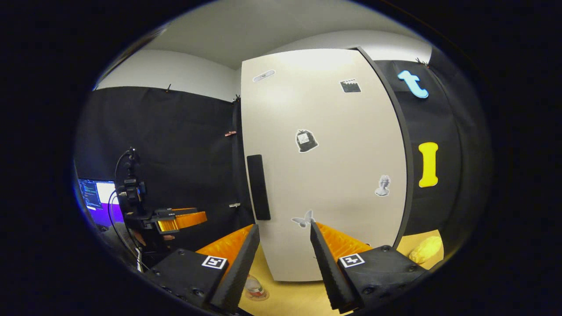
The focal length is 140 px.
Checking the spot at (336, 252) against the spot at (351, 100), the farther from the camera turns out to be the spot at (351, 100).
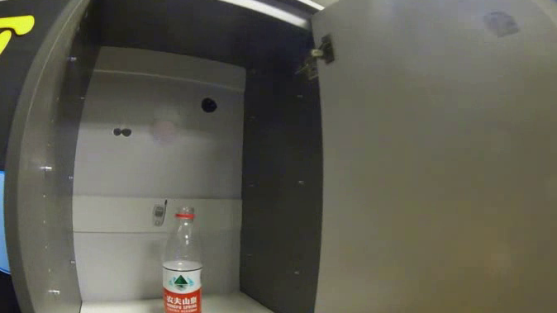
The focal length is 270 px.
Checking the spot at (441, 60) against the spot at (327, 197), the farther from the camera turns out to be the spot at (327, 197).
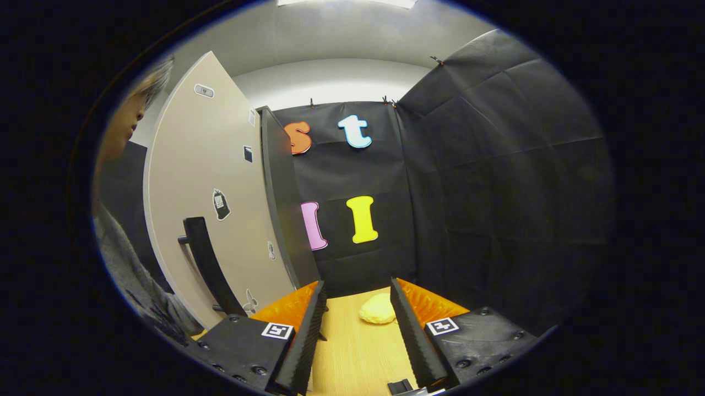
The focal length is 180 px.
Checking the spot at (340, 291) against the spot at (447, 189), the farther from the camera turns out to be the spot at (340, 291).
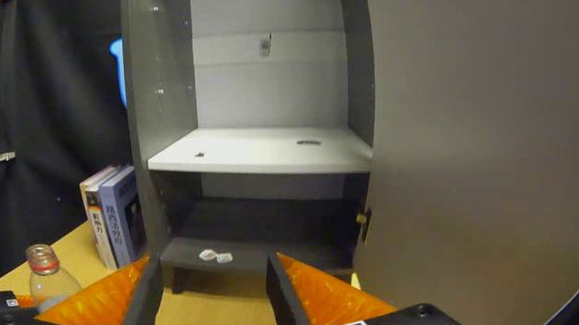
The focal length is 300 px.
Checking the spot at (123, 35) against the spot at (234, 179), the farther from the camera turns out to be the spot at (234, 179).
